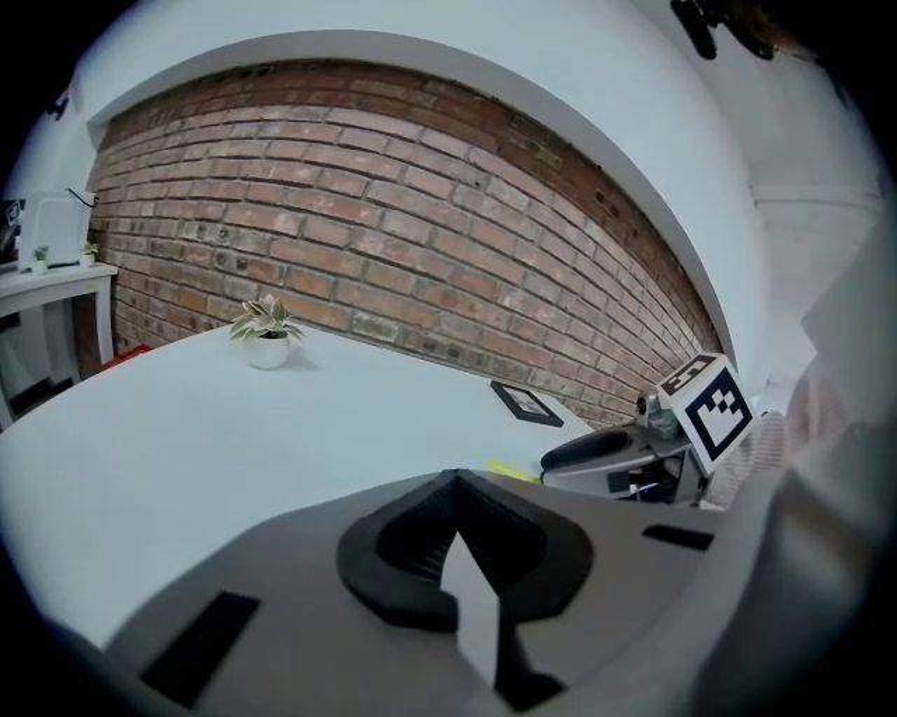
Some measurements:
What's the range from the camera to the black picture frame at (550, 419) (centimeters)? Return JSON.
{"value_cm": 37.7}
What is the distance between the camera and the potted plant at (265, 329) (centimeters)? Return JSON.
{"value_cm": 18.8}
